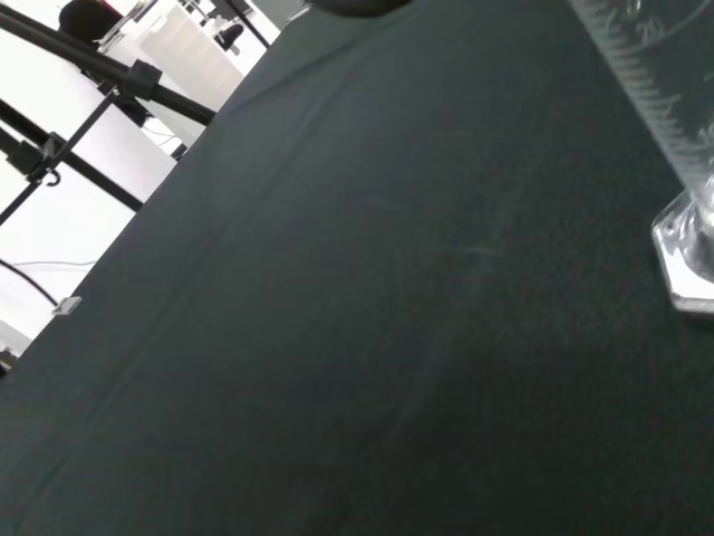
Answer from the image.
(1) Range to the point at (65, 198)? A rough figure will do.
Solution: approximately 99 inches
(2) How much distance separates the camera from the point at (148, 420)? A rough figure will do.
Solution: approximately 14 inches
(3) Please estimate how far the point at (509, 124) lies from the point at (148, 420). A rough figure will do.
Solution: approximately 9 inches
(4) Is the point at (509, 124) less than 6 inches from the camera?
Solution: no
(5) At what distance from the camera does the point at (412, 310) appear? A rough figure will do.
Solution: approximately 10 inches
